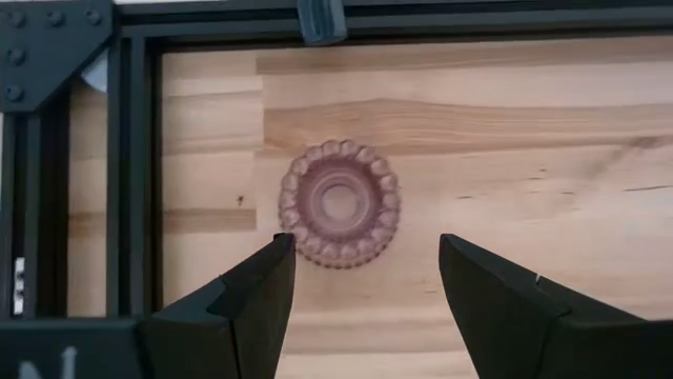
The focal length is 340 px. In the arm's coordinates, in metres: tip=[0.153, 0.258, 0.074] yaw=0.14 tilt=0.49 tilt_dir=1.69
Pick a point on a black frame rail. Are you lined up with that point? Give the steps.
Black frame rail: at (138, 167)
Going straight down, the gripper lands at: (356, 248)
Error right in the picture ~ -0.118 m
Error up in the picture ~ 0.043 m
Picture right, in the arm's axes = (cos(yaw), sin(yaw)) = (cos(0.14), sin(0.14)) = (0.990, 0.140)
Picture up, in the arm's axes = (-sin(yaw), cos(yaw)) = (-0.140, 0.990)
Move = error right * picture right + error up * picture up = -0.118 * (0.990, 0.140) + 0.043 * (-0.140, 0.990) = (-0.123, 0.026) m
Goal = tip + move = (0.153, 0.258) + (-0.123, 0.026) = (0.030, 0.284) m
Distance to move = sqrt((-0.123)**2 + 0.026**2) = 0.126 m
Lined up (within 0.02 m)? 0.126 >= 0.02, so no
